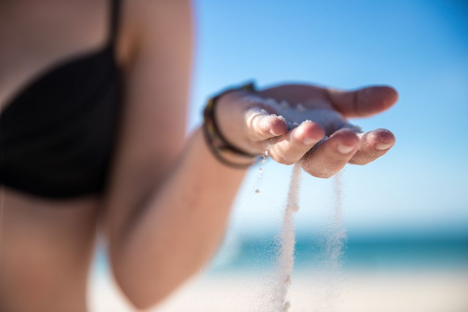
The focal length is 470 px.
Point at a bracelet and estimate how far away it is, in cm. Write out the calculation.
Position in the image: (219, 139)
Edge pixels: (216, 95), (233, 167)
Span in the image = sqrt((233 - 216)^2 + (167 - 95)^2) = 74 px
Real span: about 5.5 cm
Depth = focal length * real span / span in the image = 470 * 5.5 / 74 = 34.9 cm
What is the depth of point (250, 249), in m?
0.29
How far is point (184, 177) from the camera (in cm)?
41.0
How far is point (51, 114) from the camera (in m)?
0.48
